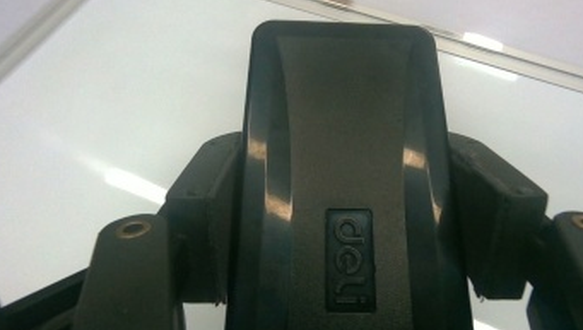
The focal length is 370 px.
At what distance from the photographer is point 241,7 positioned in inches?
9.19

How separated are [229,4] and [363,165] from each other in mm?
190

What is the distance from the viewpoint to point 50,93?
20.4 cm

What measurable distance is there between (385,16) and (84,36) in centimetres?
18.0

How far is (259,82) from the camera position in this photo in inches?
3.69

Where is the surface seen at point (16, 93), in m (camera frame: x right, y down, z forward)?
(-0.146, -0.038, 0.205)

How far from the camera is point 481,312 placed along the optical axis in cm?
15.4

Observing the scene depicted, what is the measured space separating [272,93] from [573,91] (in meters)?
0.210

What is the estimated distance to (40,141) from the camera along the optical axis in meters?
0.192

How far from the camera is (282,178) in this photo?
0.084m

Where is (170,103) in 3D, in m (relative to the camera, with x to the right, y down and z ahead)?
(-0.064, -0.033, 0.202)

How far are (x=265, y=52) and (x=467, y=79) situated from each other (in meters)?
0.162

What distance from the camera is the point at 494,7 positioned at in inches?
9.77

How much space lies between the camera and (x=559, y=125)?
0.199 m

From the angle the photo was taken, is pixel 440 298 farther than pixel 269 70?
No

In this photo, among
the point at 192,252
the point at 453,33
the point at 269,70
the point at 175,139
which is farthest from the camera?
the point at 453,33

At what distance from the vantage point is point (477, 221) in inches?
2.95

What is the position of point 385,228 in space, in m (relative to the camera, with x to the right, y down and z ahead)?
(0.020, 0.014, 0.079)

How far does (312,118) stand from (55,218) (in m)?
0.145

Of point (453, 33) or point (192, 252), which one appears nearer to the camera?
point (192, 252)

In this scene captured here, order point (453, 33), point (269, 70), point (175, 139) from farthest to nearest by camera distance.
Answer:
point (453, 33) > point (175, 139) > point (269, 70)

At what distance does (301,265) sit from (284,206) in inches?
0.52

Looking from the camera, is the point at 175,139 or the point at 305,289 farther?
the point at 175,139
